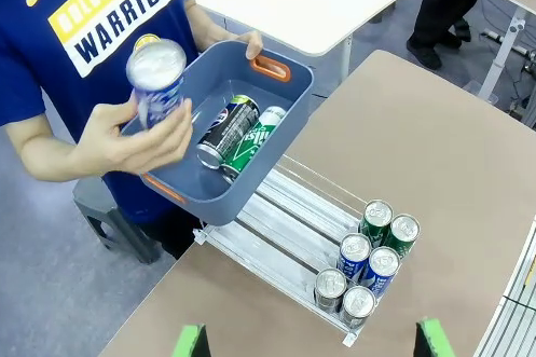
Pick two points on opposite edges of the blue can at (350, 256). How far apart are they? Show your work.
Real size ≈ 4.6 cm
Edge pixels: (340, 253), (367, 261)
Size in the image = √((367 - 340)² + (261 - 253)²) = 28 px
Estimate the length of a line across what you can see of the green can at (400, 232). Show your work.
Real size ≈ 4.8 cm
Edge pixels: (391, 227), (415, 242)
Size in the image = √((415 - 391)² + (242 - 227)²) = 28 px
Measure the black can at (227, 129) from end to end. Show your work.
Real size ≈ 12.1 cm
Edge pixels: (202, 161), (252, 100)
Size in the image = √((252 - 202)² + (161 - 100)²) = 79 px
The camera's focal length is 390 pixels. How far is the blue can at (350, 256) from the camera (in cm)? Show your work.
Distance = focal length · real size / size in the image = 390 · 4.6 / 28 = 64.1 cm
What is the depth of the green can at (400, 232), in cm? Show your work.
Distance = focal length · real size / size in the image = 390 · 4.8 / 28 = 66.9 cm
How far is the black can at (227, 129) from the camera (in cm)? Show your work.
Distance = focal length · real size / size in the image = 390 · 12.1 / 79 = 59.7 cm
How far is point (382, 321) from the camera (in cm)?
71.3
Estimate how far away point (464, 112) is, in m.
0.958
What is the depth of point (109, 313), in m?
1.562
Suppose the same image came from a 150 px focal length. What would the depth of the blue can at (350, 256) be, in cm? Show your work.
Distance = focal length · real size / size in the image = 150 · 4.6 / 28 = 24.6 cm
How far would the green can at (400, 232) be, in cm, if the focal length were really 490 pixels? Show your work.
Distance = focal length · real size / size in the image = 490 · 4.8 / 28 = 84.0 cm
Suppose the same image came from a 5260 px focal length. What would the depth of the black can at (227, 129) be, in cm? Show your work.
Distance = focal length · real size / size in the image = 5260 · 12.1 / 79 = 805.6 cm
